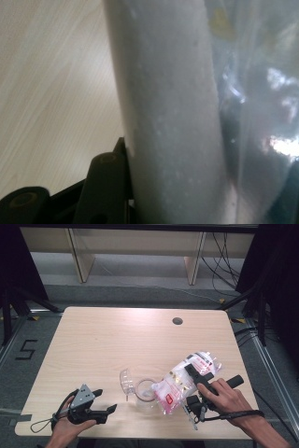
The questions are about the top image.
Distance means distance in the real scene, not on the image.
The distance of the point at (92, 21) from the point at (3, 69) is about 0.117 meters.
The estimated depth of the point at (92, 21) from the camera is 0.253 meters.
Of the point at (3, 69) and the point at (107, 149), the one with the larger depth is the point at (107, 149).
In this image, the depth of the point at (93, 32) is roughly 0.264 meters.
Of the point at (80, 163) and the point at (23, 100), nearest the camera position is the point at (23, 100).
